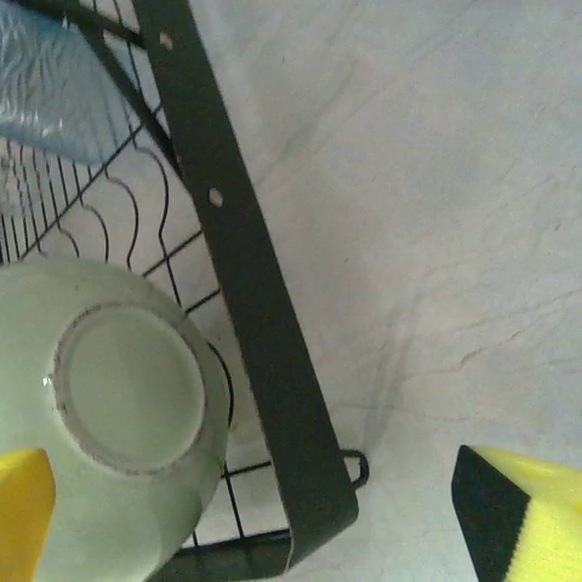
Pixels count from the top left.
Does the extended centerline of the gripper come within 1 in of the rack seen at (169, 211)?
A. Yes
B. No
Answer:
B
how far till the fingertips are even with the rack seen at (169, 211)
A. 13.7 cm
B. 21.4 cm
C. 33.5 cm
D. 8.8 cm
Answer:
B
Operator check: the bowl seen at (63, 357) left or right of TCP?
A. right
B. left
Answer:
B
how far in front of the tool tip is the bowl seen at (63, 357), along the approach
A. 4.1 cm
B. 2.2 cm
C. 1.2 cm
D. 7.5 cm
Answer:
D
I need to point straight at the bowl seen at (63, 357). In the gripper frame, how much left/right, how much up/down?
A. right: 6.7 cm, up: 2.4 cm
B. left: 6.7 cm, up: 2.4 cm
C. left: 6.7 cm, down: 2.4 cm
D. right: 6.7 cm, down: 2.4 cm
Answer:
C
